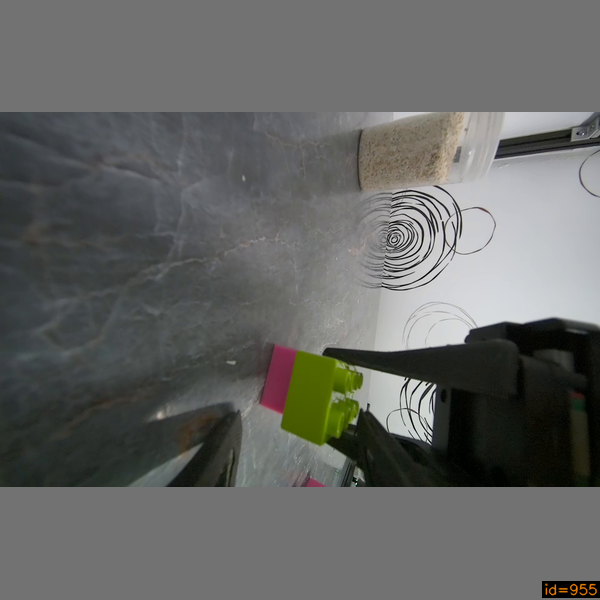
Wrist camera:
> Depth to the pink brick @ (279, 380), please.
11.3 centimeters
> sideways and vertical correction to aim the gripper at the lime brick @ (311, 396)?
right: 0.5 centimeters / up: 1.6 centimeters
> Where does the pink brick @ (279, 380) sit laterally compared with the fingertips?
left: 1.0 centimeters
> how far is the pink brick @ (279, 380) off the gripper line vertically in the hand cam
up: 0.1 centimeters
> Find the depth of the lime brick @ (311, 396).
8.6 centimeters
